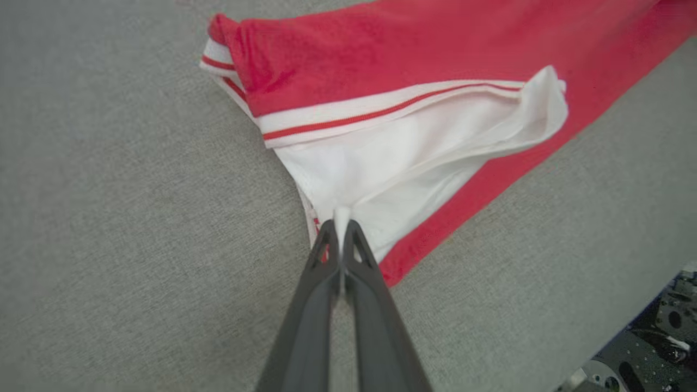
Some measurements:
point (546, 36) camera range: 182 mm
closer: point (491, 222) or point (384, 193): Point (384, 193)
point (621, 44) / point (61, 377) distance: 423 mm
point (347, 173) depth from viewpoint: 150 mm
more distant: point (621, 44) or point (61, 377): Point (621, 44)
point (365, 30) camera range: 169 mm
